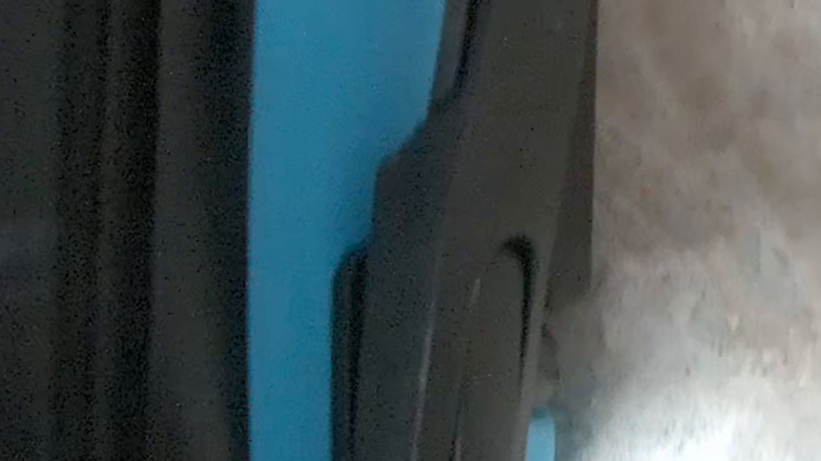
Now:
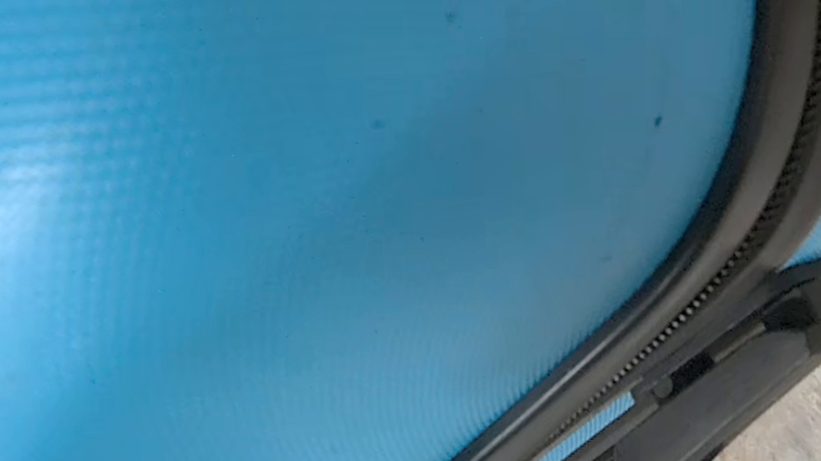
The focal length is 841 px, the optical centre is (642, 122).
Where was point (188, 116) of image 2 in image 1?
out of view
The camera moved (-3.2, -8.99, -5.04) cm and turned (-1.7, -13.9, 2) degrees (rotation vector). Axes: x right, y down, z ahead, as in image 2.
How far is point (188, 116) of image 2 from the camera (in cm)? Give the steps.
Same point in image 1: out of view, so can't triangulate
Depth: about 6.3 cm
